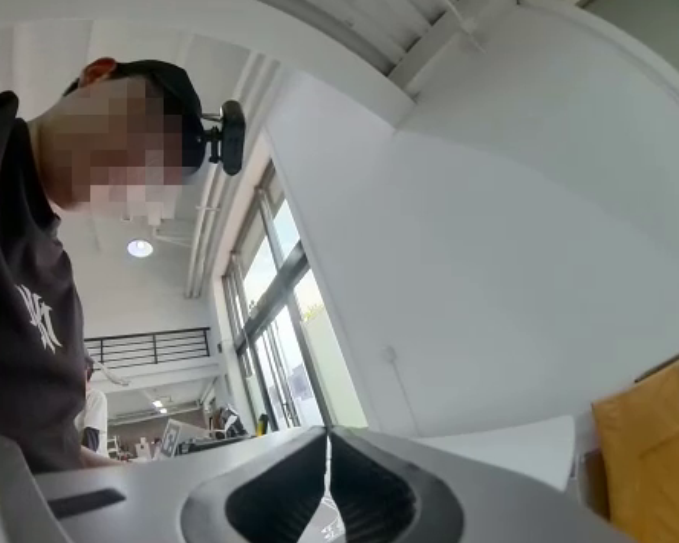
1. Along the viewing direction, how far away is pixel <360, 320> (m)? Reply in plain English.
The distance between the camera and pixel <360, 320> comes out to 1.54 m.
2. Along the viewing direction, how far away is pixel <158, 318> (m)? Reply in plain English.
The distance between the camera and pixel <158, 318> comes out to 4.66 m.
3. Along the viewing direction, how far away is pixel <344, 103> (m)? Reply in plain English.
The distance between the camera and pixel <344, 103> comes out to 1.79 m.
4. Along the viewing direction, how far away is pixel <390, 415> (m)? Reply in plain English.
The distance between the camera and pixel <390, 415> comes out to 1.26 m.
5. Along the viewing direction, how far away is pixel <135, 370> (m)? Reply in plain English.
The distance between the camera and pixel <135, 370> comes out to 3.73 m.
